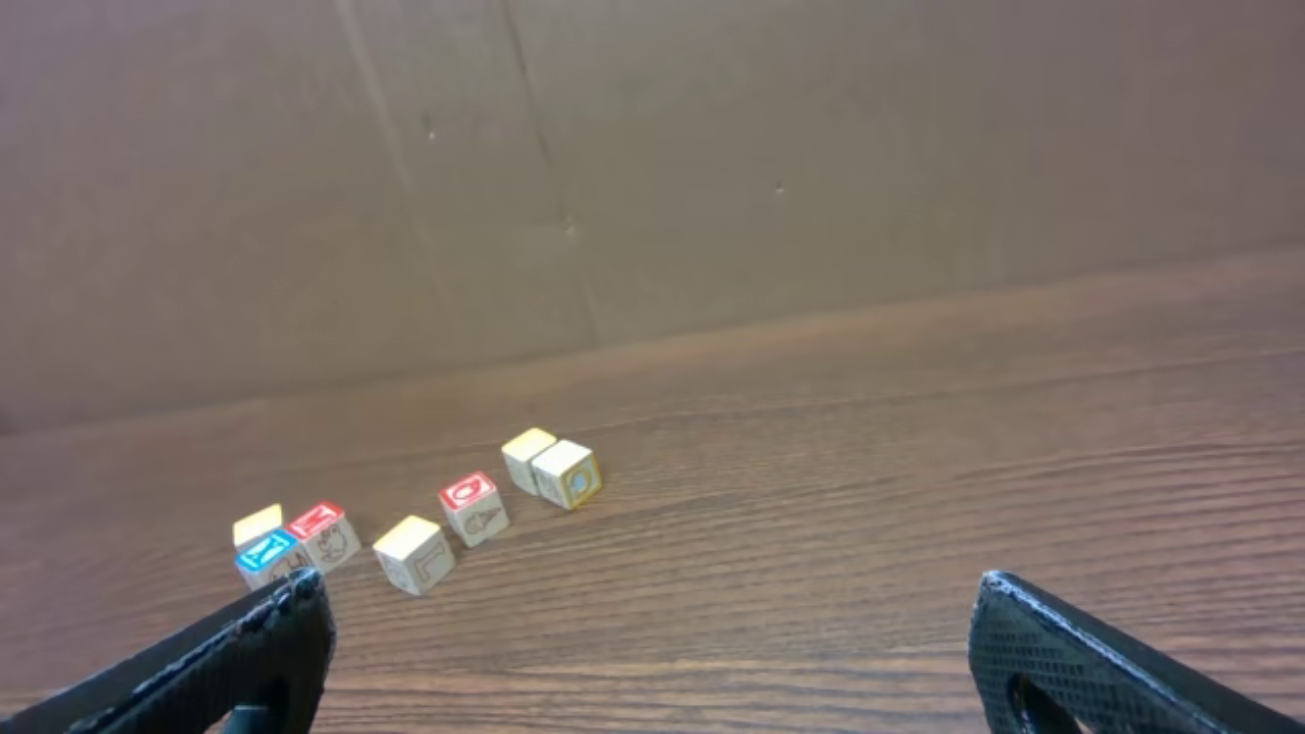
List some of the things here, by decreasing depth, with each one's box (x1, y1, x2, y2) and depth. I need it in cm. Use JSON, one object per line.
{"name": "wooden letter block", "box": [502, 428, 557, 495], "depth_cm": 44.9}
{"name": "wooden letter block", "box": [232, 504, 281, 553], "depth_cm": 43.5}
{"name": "wooden letter block", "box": [285, 502, 361, 573], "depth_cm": 42.1}
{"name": "wooden letter block", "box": [532, 440, 602, 510], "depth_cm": 41.9}
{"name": "wooden letter block", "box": [440, 473, 510, 546], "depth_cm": 41.0}
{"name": "wooden letter block", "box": [237, 528, 312, 589], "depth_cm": 40.1}
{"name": "wooden letter block", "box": [373, 516, 455, 595], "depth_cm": 37.8}

